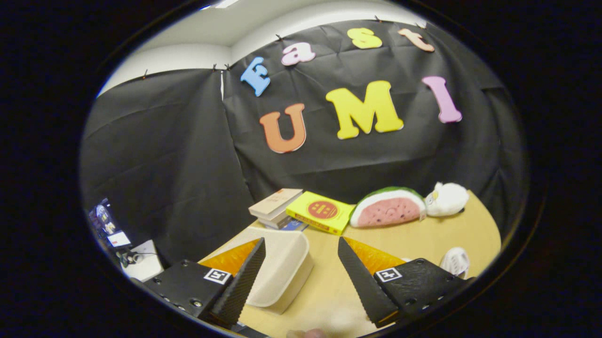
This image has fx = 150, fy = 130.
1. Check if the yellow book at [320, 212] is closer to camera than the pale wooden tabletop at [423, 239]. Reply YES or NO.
NO.
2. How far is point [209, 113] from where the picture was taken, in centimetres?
About 88.0 centimetres.
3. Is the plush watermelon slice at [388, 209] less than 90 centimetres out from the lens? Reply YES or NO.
YES.
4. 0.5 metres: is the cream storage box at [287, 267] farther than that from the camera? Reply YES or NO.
NO.
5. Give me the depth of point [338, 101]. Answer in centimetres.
About 70.2 centimetres.
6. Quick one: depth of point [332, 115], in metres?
About 0.742 metres.
